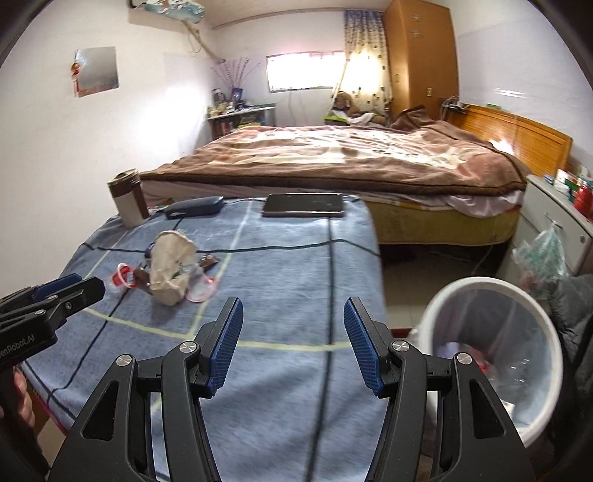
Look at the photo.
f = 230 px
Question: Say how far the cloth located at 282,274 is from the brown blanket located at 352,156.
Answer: 84.3cm

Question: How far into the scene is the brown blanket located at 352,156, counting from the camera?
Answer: 95.2cm

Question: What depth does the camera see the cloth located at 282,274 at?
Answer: 29.6cm

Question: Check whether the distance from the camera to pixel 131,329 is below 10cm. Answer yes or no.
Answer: No

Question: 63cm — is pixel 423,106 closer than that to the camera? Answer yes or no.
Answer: No

